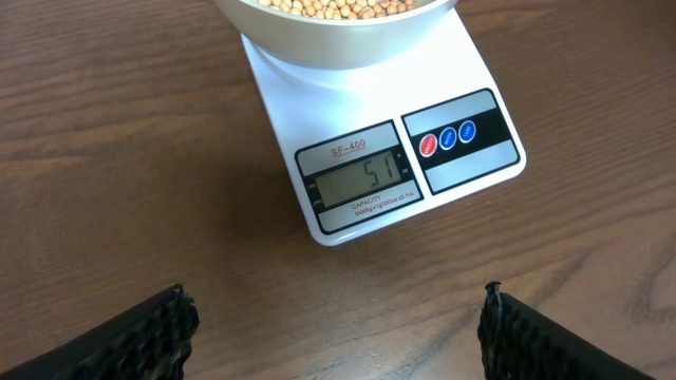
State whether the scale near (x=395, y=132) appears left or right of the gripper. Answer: I'm going with right.
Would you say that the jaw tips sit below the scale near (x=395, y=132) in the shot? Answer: Yes.
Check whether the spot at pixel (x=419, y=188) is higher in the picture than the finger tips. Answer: Yes.
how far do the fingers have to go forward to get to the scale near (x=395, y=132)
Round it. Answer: Roughly 14 cm ahead of the tips.
